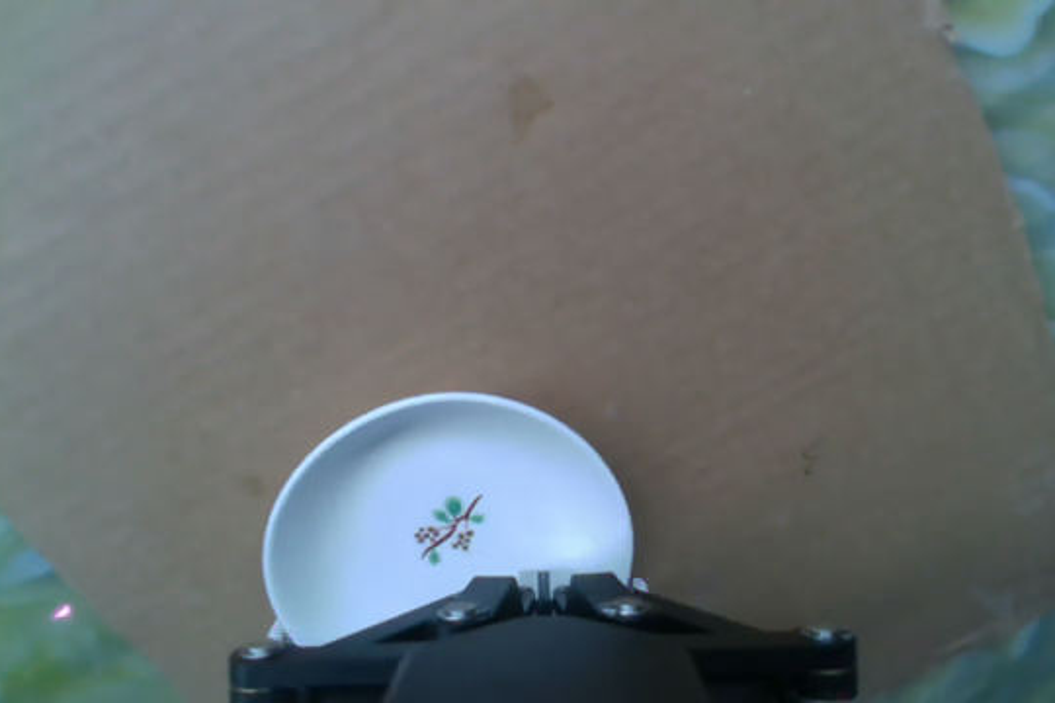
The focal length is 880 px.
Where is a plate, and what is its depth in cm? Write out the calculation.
Location: (452, 491)
Edges: (265, 541), (609, 472)
Size in the image = √((609 − 265)² + (541 − 472)²) = 351 px
Actual size ≈ 9.0 cm
Distance = focal length × actual size / size in the image = 880 × 9.0 / 351 = 22.6 cm
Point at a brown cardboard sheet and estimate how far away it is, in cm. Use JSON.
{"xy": [630, 213], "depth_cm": 23.5}
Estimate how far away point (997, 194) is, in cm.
24.8
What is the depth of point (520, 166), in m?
0.227
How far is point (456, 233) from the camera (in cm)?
23.2
